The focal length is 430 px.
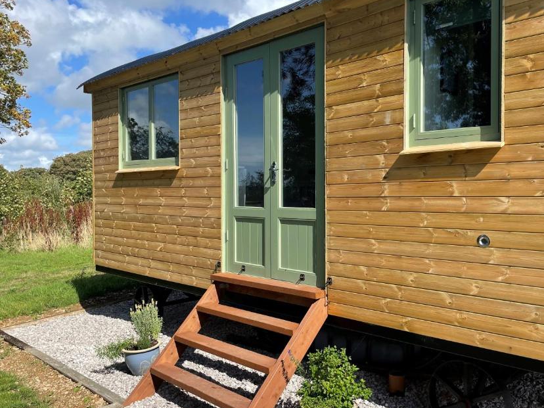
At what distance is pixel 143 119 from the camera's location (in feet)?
19.0

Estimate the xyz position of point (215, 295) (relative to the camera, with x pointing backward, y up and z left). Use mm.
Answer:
(-4523, -946, 588)

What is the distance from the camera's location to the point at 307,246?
3.95 meters

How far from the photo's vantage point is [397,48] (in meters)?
3.19

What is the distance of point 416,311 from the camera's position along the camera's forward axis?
3135 millimetres

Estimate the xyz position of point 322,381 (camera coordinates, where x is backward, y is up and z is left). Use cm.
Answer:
(-306, -125, -36)

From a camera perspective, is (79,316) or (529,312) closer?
(529,312)

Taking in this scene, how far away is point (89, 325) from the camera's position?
629 centimetres

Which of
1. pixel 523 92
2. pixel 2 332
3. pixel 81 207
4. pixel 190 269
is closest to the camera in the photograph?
pixel 523 92

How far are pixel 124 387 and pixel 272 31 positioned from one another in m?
3.70

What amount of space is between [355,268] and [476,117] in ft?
4.75

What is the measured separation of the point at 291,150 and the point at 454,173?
5.31 feet

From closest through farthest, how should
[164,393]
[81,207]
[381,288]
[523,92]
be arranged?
[523,92], [381,288], [164,393], [81,207]

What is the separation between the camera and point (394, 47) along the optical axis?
10.5 ft

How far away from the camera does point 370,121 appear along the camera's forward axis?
3.36 meters

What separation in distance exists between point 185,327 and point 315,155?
2.05 meters

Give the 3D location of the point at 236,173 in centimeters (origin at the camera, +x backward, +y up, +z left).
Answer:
(-461, 32, 38)

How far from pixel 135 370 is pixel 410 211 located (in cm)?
316

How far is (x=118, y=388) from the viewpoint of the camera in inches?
165

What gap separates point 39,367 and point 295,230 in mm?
3222

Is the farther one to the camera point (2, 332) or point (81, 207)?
point (81, 207)

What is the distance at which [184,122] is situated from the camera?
5094mm

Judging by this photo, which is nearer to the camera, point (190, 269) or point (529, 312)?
point (529, 312)
